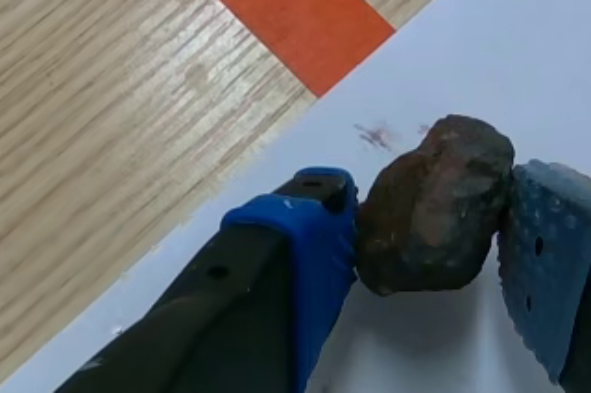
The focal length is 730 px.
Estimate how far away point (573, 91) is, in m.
0.134
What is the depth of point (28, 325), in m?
0.119
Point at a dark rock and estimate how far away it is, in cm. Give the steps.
Position in the image: (429, 214)
Edge pixels: (398, 289), (469, 119)
Apparent span = √((469 - 398)² + (289 - 119)²) = 184 px
True span ≈ 3.0 cm
Depth = focal length · true span / apparent span = 730 · 3.0 / 184 = 11.9 cm
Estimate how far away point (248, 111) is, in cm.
13.0
